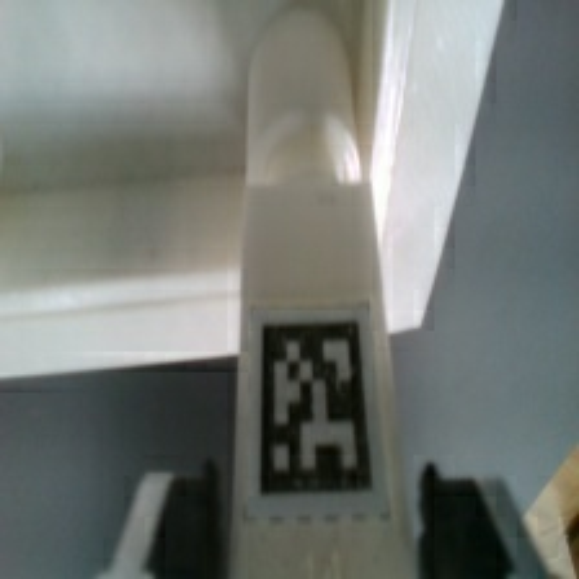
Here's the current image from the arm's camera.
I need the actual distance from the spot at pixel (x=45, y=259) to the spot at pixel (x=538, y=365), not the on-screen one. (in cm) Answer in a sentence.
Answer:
In the real scene, the spot at pixel (x=45, y=259) and the spot at pixel (x=538, y=365) are separated by 25.4 centimetres, point to point.
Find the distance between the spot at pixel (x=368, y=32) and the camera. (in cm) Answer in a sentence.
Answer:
The distance from the camera to the spot at pixel (x=368, y=32) is 12.2 centimetres.
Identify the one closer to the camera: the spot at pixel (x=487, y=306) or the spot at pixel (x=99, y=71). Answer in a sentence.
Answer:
Looking at the spot at pixel (x=487, y=306) and the spot at pixel (x=99, y=71), what sits nearer the lens is the spot at pixel (x=99, y=71).
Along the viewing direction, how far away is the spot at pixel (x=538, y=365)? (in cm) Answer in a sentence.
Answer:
The camera sees the spot at pixel (x=538, y=365) at a depth of 24.2 centimetres.
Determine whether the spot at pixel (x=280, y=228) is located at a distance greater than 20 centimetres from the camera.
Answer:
No
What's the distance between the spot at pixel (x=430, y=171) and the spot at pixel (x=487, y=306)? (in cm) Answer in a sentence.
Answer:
The distance separating the spot at pixel (x=430, y=171) and the spot at pixel (x=487, y=306) is roughly 10.8 centimetres.
